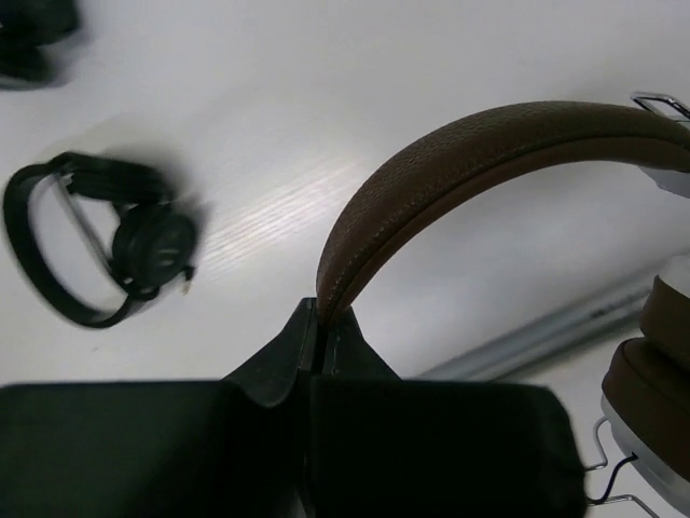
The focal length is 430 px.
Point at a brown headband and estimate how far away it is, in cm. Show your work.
Location: (490, 148)
Edges: (322, 253), (649, 113)
Apparent size = sqrt((649 - 322)^2 + (253 - 113)^2) = 356 px
True size: about 9.4 cm
Depth = focal length * true size / apparent size = 430 * 9.4 / 356 = 11.4 cm
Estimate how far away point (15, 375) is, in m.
0.42
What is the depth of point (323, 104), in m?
0.35
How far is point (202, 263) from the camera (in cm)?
38.2
